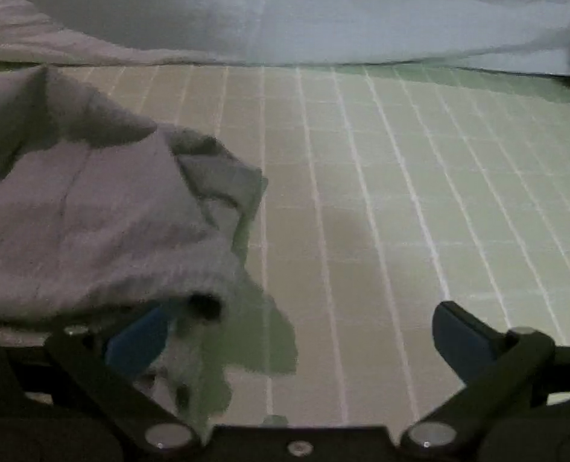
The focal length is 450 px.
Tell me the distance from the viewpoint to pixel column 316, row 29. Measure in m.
0.425 metres.
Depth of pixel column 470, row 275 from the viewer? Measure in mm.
279 millimetres.
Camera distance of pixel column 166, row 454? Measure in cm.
5.4 centimetres.
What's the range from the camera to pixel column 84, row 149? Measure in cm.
26.0 centimetres.
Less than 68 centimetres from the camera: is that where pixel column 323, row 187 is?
Yes.
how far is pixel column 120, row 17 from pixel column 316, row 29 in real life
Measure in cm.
20.4 centimetres.
